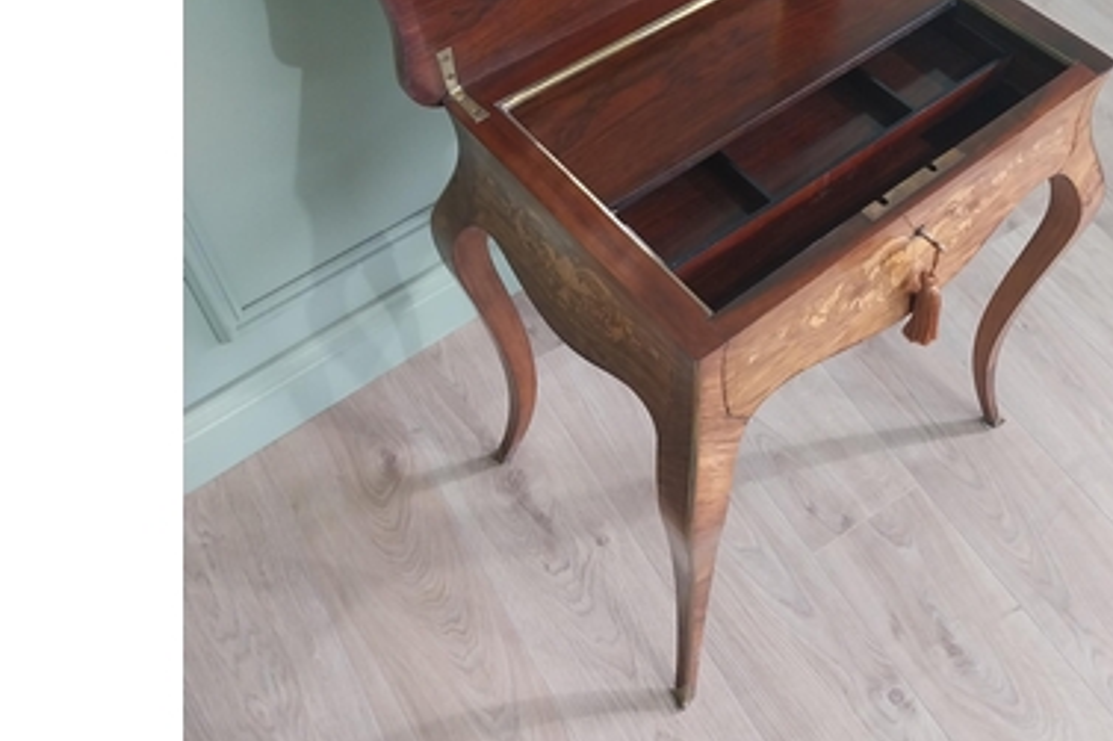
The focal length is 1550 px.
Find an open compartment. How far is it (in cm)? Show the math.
Location: (834, 154)
Edge pixels: (656, 255), (1022, 42)
Size in pixels = sqrt((1022 - 656)^2 + (255 - 42)^2) = 423 px
Actual size ≈ 43.8 cm
Distance from the camera = focal length * actual size / size in pixels = 1550 * 43.8 / 423 = 160.5 cm
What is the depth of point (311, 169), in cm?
186.4
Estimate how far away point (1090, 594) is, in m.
2.018
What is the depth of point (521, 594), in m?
1.979
